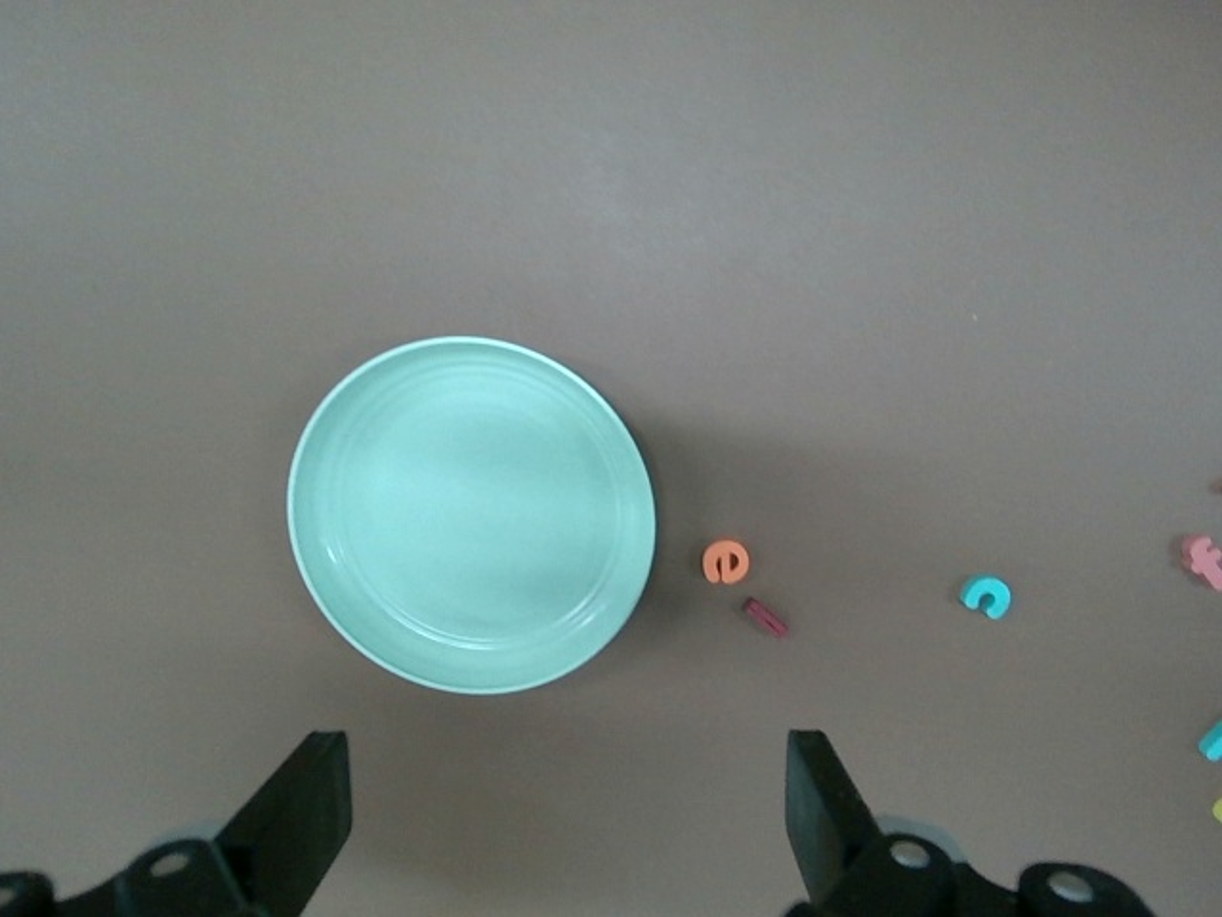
Question: Wider than 30 centimeters? I mean the green plate.
Answer: no

